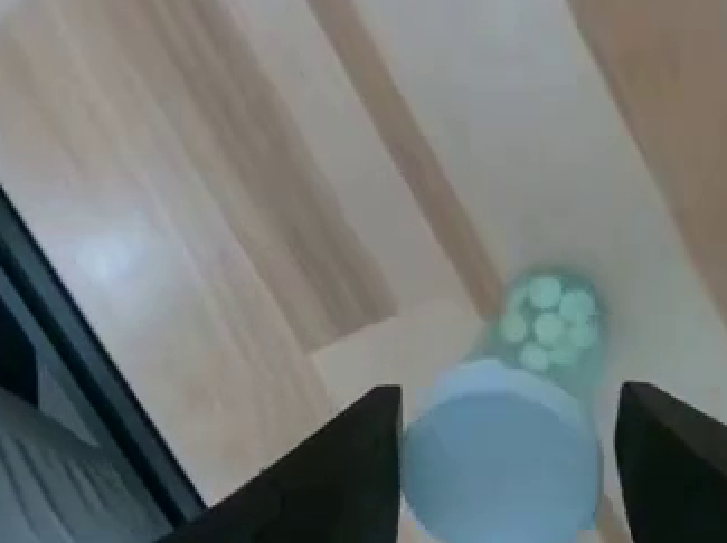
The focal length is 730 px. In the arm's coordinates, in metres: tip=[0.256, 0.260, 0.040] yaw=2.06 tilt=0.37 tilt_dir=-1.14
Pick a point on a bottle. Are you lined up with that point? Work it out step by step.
Bottle: pixel (506, 445)
Where the gripper would land: (512, 414)
Gap right in the image ≈ 0.003 m
Gap up in the image ≈ 0.004 m
Image right, in the arm's axes = (cos(yaw), sin(yaw)) = (cos(2.06), sin(2.06)) = (-0.470, 0.883)
Image up, in the arm's axes = (-sin(yaw), cos(yaw)) = (-0.883, -0.470)
Move = gap right × image right + gap up × image up = 0.003 × (-0.470, 0.883) + 0.004 × (-0.883, -0.470) = (-0.005, 0.001) m
Goal = tip + move = (0.256, 0.260) + (-0.005, 0.001) = (0.251, 0.261) m
Length of the move = √((-0.005)² + 0.001²) = 0.005 m
Lined up (within 0.02 m)? 0.005 < 0.02, so yes
